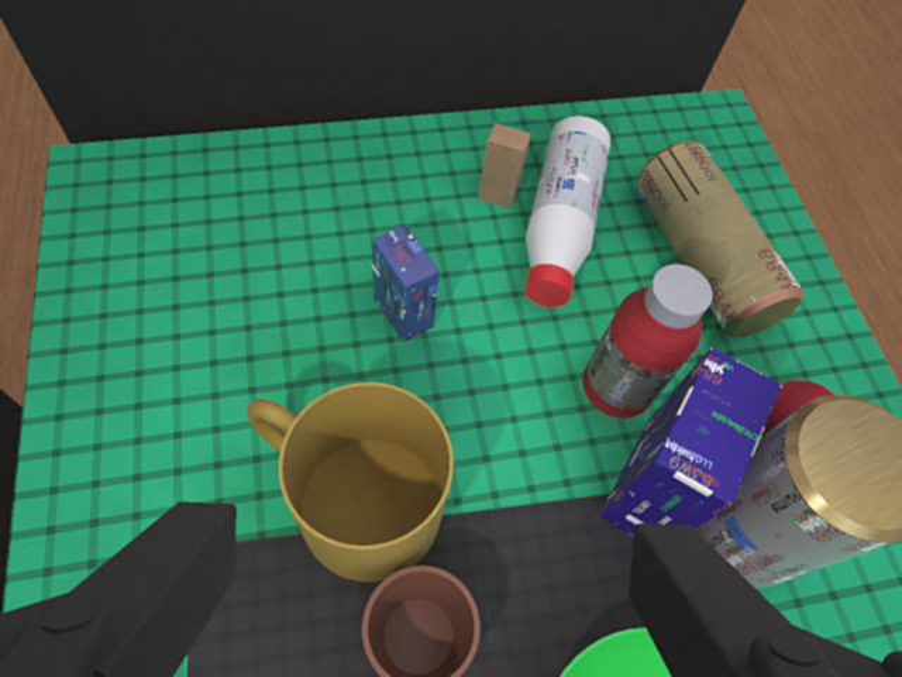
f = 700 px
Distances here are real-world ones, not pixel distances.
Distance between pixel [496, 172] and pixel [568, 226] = 7 cm
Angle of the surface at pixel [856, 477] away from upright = 90 deg
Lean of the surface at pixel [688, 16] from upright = 0 deg
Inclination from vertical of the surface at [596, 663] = 41 deg
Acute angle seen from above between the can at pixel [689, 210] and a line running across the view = 70 deg
